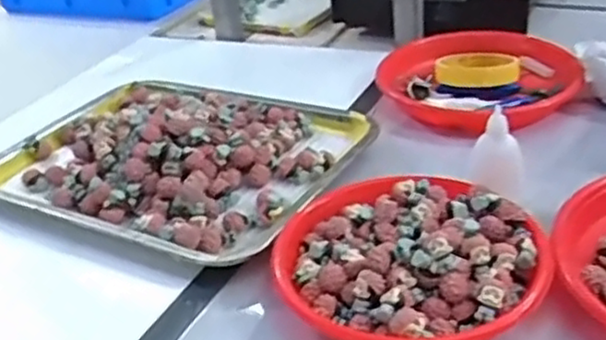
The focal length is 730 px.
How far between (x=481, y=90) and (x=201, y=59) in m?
0.458

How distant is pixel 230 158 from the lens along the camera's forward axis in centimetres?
66.4

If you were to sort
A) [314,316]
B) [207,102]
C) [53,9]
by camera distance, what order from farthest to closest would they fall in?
1. [53,9]
2. [207,102]
3. [314,316]

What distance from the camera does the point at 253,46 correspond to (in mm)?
1030

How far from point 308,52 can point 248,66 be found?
108mm

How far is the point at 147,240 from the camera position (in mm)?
592

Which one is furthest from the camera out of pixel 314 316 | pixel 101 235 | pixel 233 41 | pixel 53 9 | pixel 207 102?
pixel 53 9

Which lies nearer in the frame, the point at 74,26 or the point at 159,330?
the point at 159,330

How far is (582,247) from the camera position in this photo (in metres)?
0.578

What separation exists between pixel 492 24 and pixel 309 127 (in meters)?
0.321

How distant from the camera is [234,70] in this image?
3.523 feet

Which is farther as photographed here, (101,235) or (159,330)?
(101,235)

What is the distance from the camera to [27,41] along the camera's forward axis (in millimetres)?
1339

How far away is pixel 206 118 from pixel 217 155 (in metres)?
0.076

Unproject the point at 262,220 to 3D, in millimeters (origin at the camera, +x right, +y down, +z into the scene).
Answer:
(-34, 42, 610)

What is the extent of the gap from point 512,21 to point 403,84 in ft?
0.635

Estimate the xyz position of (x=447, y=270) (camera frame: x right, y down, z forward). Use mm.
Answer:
(100, 70, 504)

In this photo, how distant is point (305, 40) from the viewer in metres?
1.059

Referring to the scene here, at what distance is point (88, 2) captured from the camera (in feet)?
3.926

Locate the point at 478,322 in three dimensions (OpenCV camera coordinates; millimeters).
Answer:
(115, 100, 478)

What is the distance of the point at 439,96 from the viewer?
79.5 cm

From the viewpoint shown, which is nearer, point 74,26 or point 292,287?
point 292,287

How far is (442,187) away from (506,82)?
0.262 metres
